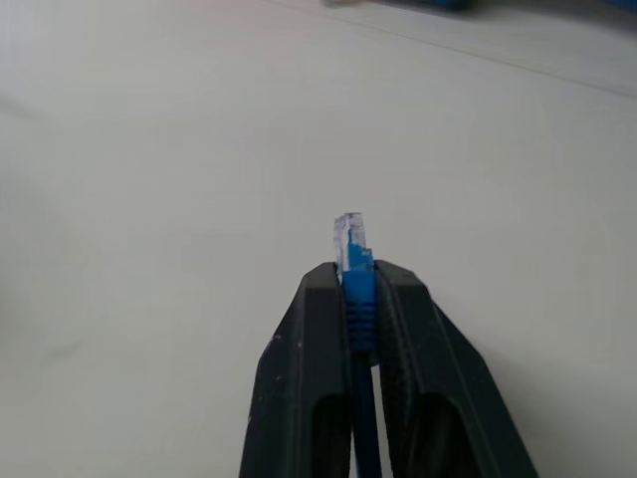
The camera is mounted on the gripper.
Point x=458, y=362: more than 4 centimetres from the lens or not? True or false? True
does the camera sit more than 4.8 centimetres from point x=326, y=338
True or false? True
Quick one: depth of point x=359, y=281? Somewhere near 8.5 centimetres.
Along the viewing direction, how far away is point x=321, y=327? The depth is 6.7 centimetres.
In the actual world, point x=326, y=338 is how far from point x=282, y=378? Roughly 1.0 centimetres.
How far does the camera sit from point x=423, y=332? Depth: 6.7 centimetres.
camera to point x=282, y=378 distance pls Roughly 6.2 centimetres.
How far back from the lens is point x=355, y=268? Point x=355, y=268 sits about 8.6 centimetres away.
